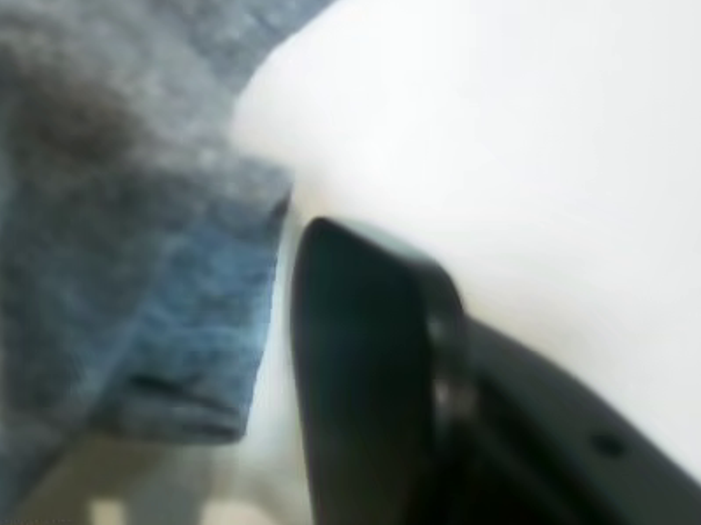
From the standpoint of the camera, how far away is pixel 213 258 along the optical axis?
0.386 feet

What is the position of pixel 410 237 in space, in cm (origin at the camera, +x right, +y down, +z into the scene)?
(0.6, -0.3, 12.6)

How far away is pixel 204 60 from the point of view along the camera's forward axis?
11.7 centimetres

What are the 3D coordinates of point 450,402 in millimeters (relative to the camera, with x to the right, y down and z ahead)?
(8, 12, 83)

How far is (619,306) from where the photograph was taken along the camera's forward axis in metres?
0.134

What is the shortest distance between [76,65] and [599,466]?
0.070 metres

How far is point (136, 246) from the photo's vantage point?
0.114 m

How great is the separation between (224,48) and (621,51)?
0.144 ft

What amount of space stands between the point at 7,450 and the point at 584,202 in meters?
0.075

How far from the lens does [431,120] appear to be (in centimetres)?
12.1

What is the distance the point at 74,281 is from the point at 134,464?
34 millimetres

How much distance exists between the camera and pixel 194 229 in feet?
0.383

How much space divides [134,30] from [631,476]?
71 millimetres

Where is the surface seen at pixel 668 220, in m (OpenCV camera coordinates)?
(0.036, -0.004, 0.131)

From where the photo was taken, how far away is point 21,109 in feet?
0.362

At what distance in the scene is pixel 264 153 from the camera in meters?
0.119

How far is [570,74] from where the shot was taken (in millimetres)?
123

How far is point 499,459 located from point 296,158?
0.052 m
